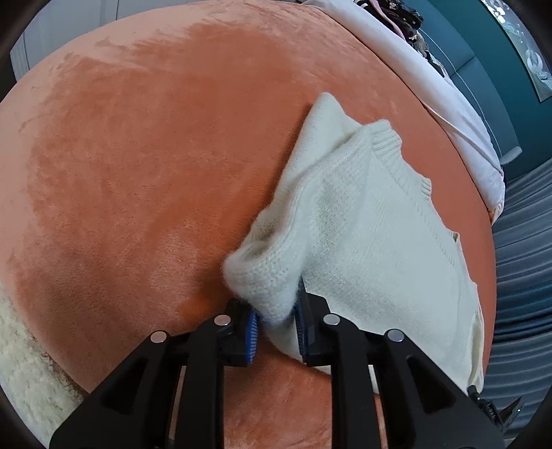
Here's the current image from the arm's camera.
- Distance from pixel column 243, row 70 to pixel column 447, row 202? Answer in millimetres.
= 422
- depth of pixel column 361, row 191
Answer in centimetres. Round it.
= 15
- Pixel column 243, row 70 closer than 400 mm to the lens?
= Yep
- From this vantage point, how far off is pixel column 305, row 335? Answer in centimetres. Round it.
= 7
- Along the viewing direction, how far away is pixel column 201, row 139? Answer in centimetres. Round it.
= 13
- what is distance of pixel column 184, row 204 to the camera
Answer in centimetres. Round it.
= 11
